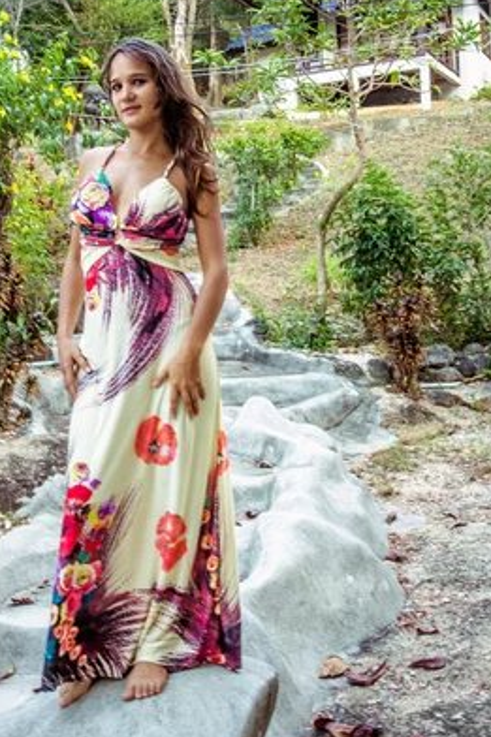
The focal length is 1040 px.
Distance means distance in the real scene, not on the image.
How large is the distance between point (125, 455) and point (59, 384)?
209 inches

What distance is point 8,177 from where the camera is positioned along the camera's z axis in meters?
6.51

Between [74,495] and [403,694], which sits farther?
[403,694]

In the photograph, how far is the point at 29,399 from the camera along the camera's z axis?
727 centimetres

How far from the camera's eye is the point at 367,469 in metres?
7.09

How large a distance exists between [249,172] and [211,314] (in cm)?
1309

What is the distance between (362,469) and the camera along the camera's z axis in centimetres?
711

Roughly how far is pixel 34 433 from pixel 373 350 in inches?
171

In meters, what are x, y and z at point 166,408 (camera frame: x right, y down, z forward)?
(-0.19, 0.10, 2.52)

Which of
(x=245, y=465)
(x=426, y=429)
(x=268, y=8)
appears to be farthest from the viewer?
(x=268, y=8)

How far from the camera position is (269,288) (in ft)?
41.5

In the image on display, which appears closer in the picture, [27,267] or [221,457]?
[221,457]

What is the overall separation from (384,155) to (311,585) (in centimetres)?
1398

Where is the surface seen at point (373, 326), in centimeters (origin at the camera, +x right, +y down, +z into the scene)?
(116, -39, 953)

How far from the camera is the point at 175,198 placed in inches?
102

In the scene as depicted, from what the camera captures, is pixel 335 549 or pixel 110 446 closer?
pixel 110 446

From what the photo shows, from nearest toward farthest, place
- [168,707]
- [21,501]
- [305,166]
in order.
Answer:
[168,707] → [21,501] → [305,166]

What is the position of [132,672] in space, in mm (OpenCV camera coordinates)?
(-271, 727, 2528)

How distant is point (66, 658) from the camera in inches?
99.7

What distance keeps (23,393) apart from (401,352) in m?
3.43

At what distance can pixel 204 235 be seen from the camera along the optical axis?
2621mm

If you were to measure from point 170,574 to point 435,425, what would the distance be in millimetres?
6087
